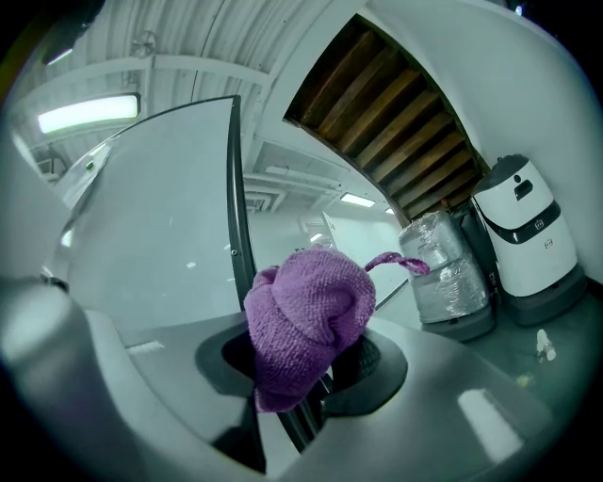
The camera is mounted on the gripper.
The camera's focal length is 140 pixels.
camera to point [196, 131] distance pls
(in m) Digits only.
0.2

How far is point [394, 157] from where the picture was taken? (in m) Digits only.
1.3

Depth of point [340, 129] from the viewer? (in m) Digits only.
1.2

